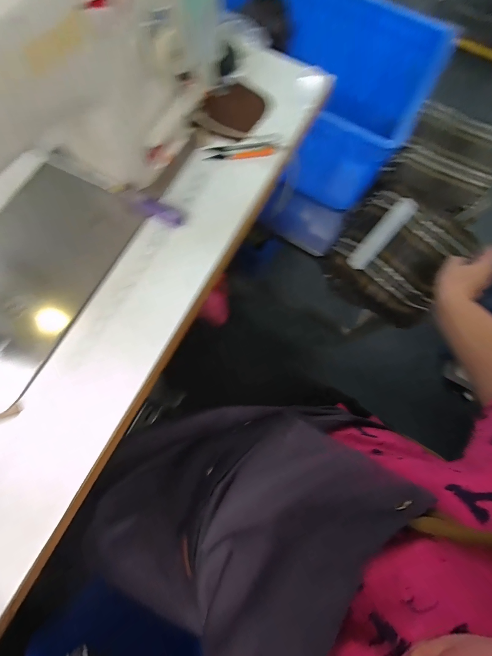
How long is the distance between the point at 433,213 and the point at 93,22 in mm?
643

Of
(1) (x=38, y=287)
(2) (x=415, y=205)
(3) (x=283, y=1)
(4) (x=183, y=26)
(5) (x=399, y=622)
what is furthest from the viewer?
(3) (x=283, y=1)

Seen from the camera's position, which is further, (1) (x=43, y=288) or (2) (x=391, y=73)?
(2) (x=391, y=73)

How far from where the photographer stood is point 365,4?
615mm

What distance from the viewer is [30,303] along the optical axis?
409 mm

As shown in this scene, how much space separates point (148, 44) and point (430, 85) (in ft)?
1.77

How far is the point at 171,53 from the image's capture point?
319 mm

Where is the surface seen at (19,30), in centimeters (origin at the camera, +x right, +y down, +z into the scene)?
(-17.4, -22.8, 23.0)

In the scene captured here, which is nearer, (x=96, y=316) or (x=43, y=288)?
(x=96, y=316)

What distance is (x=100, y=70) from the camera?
11.99 inches

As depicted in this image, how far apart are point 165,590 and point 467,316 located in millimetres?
615

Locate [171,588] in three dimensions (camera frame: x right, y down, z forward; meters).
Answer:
(-0.111, 0.386, 0.427)

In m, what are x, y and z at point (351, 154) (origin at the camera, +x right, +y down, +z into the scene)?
(0.219, -0.360, 0.626)

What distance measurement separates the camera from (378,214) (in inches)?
24.10

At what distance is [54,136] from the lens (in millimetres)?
429

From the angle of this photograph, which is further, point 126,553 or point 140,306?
point 126,553

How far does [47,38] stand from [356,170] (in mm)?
566

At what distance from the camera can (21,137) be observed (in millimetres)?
275

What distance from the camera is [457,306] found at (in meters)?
0.47

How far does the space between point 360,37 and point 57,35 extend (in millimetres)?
686

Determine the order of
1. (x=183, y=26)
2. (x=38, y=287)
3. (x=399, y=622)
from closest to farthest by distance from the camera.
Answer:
(x=399, y=622) → (x=183, y=26) → (x=38, y=287)

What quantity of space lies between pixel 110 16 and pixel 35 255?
0.28m

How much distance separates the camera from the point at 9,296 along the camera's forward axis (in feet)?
1.30
